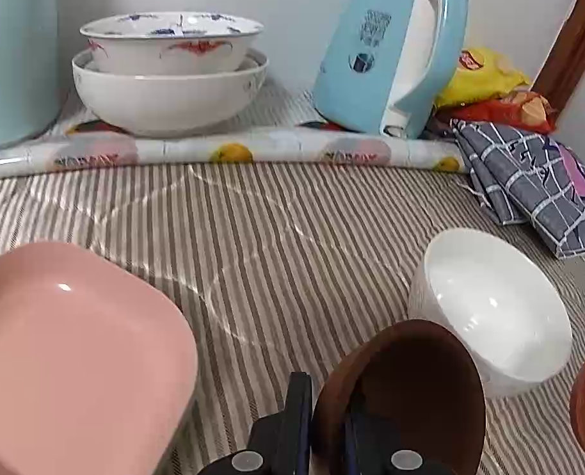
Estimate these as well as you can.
<question>Please tell me the depth of the blue kettle seen at column 393, row 51 as seen from the camera. No need to be exact. Reply in plain English.</question>
<answer>The scene depth at the blue kettle seen at column 393, row 51 is 368 mm.</answer>
<question>What's the extra depth of the white bowl seen at column 496, row 313 beyond the dark brown bowl seen at column 419, row 390? No need to be exact. Reply in plain English.</question>
<answer>The extra depth of the white bowl seen at column 496, row 313 over the dark brown bowl seen at column 419, row 390 is 138 mm.</answer>
<question>Could you check which is nearer to the camera, pixel column 100, row 464 or the checked cloth seen at column 541, row 185? Reply in plain English.</question>
<answer>Between pixel column 100, row 464 and the checked cloth seen at column 541, row 185, the one that comes first in depth is pixel column 100, row 464.</answer>
<question>Give me the range from the camera to the pink plate seen at column 54, row 371. No need to be exact. Reply in plain English.</question>
<answer>The pink plate seen at column 54, row 371 lies at roughly 172 mm from the camera.</answer>
<question>Of the two, the rolled mat seen at column 176, row 153 and pixel column 392, row 339, which is closest to the camera? Reply in plain English.</question>
<answer>Between the rolled mat seen at column 176, row 153 and pixel column 392, row 339, the one that comes first in depth is pixel column 392, row 339.</answer>
<question>If you measured from the camera, would pixel column 532, row 2 or pixel column 59, row 41 be closer? Reply in plain English.</question>
<answer>Comparing pixel column 532, row 2 and pixel column 59, row 41, the smaller distance from the camera belongs to pixel column 59, row 41.</answer>
<question>Pixel column 496, row 30 and pixel column 416, row 280: which of them is farther from the lens? Reply in plain English.</question>
<answer>When pixel column 496, row 30 and pixel column 416, row 280 are compared by camera distance, the farther is pixel column 496, row 30.</answer>
<question>Need depth of pixel column 15, row 212 from the camera. No need to be exact. Reply in plain English.</question>
<answer>Pixel column 15, row 212 is at a depth of 255 mm.</answer>
